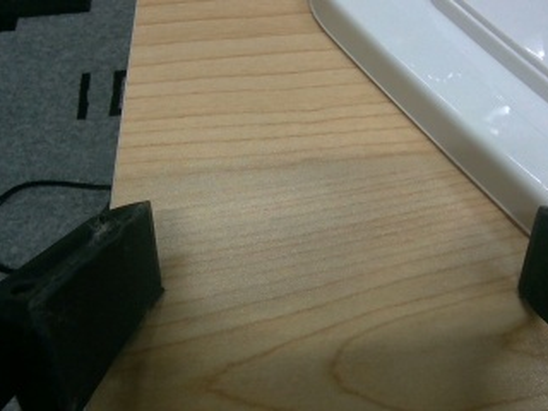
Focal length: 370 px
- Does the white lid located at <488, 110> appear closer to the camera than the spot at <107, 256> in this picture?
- no
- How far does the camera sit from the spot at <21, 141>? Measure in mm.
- roughly 898 millimeters
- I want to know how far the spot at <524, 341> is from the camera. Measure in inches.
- roughly 3.5 inches
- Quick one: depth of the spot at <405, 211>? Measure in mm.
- roughly 105 millimeters
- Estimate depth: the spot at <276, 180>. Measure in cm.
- roughly 11.3 centimeters
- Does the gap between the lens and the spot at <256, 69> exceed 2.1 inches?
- yes
